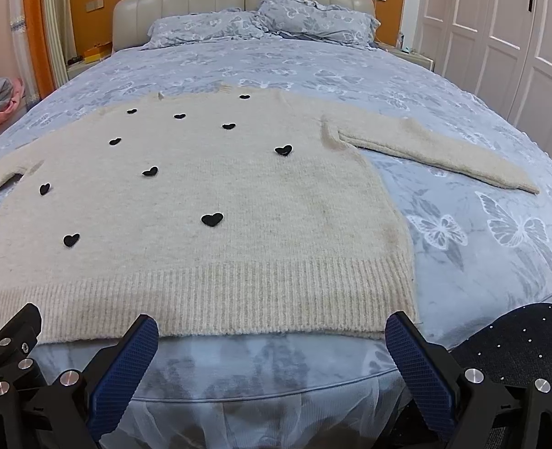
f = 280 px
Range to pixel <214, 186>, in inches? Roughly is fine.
12 inches
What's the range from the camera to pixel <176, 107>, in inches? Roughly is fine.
19 inches
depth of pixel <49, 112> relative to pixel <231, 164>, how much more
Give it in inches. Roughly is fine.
10 inches
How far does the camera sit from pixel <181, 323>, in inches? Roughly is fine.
7 inches
